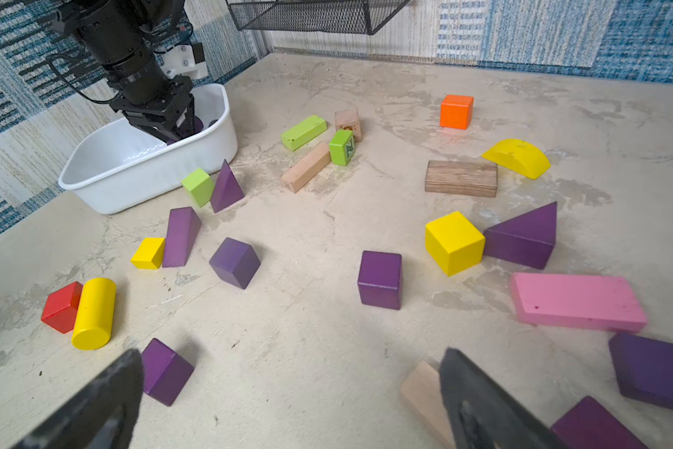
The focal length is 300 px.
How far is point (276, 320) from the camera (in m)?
0.25
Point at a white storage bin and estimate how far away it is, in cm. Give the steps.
Pixel: (146, 193)
Opposite edges: (63, 188), (231, 119)
Apparent span = sqrt((231 - 63)**2 + (188 - 119)**2) = 182 px
True span ~ 22.8 cm
Distance from the camera = focal length * true span / apparent span = 300 * 22.8 / 182 = 37.6 cm
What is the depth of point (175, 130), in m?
0.41
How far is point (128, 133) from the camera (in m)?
0.51
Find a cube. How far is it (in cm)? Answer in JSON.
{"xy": [166, 370], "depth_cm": 22.1}
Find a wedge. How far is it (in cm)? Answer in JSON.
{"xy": [181, 236], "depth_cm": 33.7}
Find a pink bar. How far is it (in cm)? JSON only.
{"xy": [576, 300], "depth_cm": 19.2}
